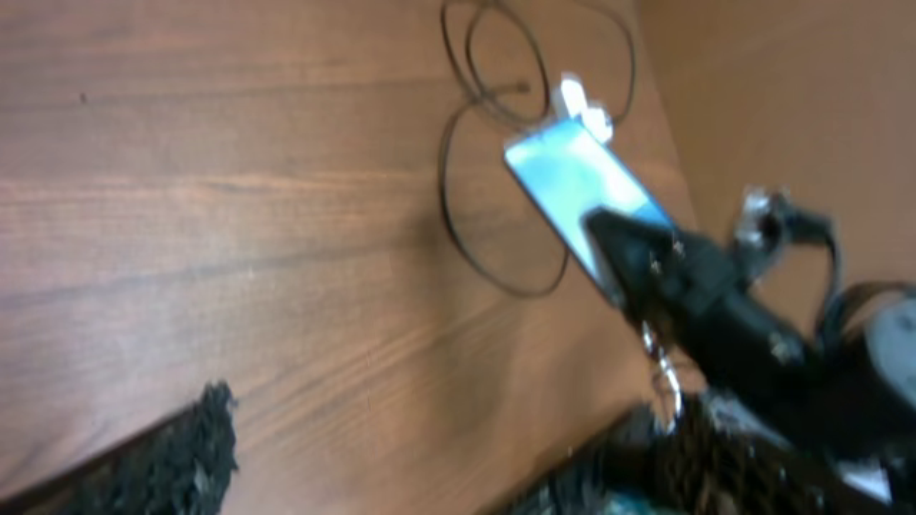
The phone is located 30 cm from the end effector's fingertips.
